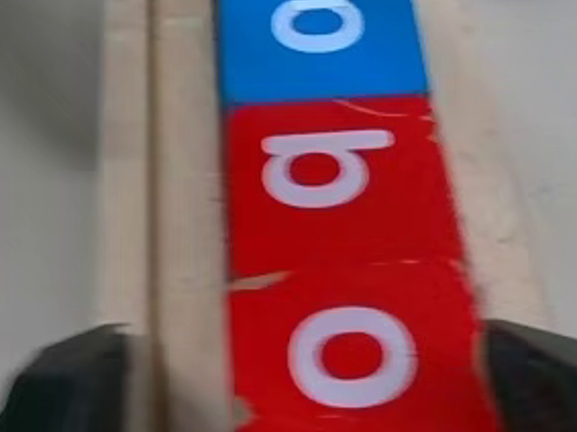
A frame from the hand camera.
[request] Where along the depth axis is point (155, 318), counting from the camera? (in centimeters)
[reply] 11.1 centimeters.
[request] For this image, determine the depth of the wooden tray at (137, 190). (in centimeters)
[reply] 12.2 centimeters.
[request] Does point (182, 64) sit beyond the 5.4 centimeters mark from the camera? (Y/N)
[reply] Y.
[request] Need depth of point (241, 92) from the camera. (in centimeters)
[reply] 12.3 centimeters.
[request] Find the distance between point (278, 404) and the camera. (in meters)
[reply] 0.096 meters.
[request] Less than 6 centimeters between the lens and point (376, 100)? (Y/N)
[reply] N.
